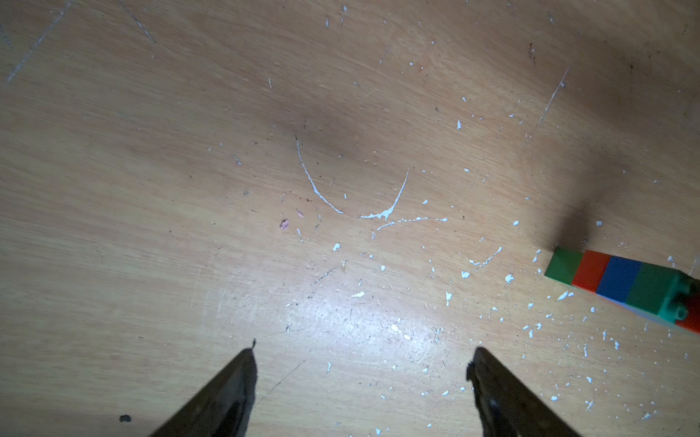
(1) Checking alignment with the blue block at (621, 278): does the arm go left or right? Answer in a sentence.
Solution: For alignment with the blue block at (621, 278), the direction of travel is right.
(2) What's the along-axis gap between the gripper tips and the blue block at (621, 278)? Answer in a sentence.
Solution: The forward offset of the blue block at (621, 278) from the gripper's fingertips along the tool axis is 8.5 cm.
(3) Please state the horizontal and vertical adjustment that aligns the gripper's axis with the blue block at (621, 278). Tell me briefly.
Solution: You'd move 20.3 cm to the right and 3.3 cm down.
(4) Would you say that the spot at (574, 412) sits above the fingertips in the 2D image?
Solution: No.
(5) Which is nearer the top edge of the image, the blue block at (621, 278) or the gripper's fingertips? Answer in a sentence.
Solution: The blue block at (621, 278) is closer to the top edge than the gripper's fingertips.
